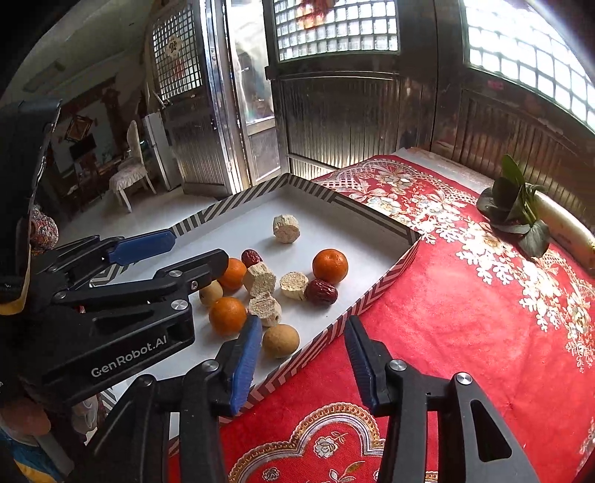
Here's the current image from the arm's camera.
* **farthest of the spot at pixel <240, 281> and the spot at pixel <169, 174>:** the spot at pixel <169, 174>
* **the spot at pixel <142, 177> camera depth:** 218 cm
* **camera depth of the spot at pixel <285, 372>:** 14 cm
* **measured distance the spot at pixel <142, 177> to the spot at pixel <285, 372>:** 302 cm
